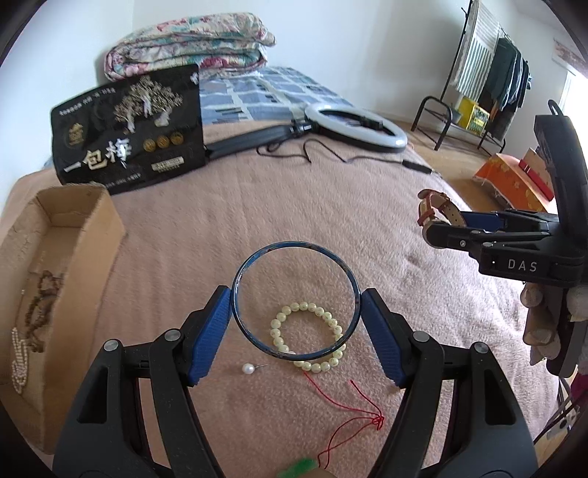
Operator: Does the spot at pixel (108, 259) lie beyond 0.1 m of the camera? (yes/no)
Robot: Yes
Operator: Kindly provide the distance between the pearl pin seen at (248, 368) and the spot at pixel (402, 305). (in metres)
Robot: Around 0.152 m
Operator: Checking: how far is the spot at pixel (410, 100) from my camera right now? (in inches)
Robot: Around 62.2 in
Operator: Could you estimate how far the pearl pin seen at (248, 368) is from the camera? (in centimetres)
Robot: Around 14.0 cm
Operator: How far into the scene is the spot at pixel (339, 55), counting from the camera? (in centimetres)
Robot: Around 119.8 cm
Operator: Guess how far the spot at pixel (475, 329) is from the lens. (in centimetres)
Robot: Around 18.1 cm
